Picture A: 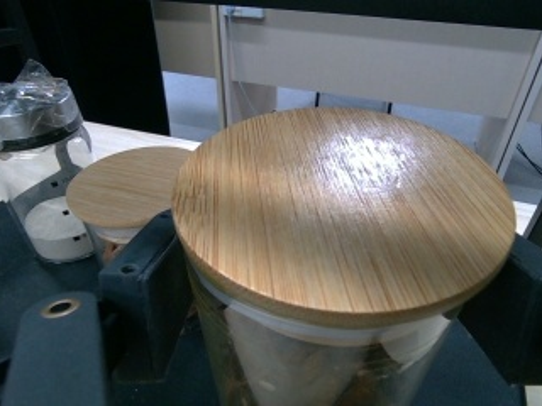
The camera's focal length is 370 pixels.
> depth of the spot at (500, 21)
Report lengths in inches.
6.2 inches.
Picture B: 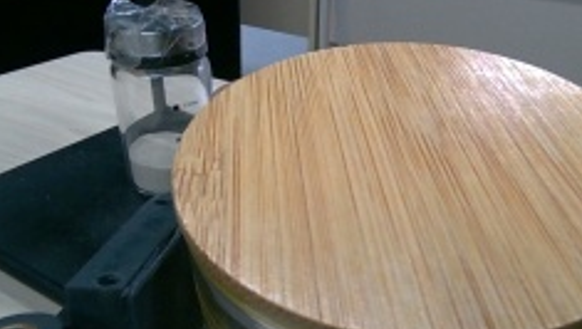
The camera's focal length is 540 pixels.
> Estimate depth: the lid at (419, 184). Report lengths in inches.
2.3 inches.
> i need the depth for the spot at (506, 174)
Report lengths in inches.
2.3 inches.
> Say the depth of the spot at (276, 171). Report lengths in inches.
2.4 inches.
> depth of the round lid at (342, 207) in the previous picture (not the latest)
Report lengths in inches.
2.3 inches.
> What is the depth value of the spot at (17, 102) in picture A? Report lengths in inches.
8.1 inches.
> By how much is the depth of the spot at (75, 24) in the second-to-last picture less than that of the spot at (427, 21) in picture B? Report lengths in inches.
16.1 inches.
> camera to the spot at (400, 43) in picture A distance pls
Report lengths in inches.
51.7 inches.
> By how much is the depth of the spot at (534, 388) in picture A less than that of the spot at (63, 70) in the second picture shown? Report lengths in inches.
15.9 inches.
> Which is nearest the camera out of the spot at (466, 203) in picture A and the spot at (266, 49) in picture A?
The spot at (466, 203) in picture A.
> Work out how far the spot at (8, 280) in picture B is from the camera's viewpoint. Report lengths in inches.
11.8 inches.
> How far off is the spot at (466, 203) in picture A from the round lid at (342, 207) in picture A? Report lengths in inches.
0.8 inches.
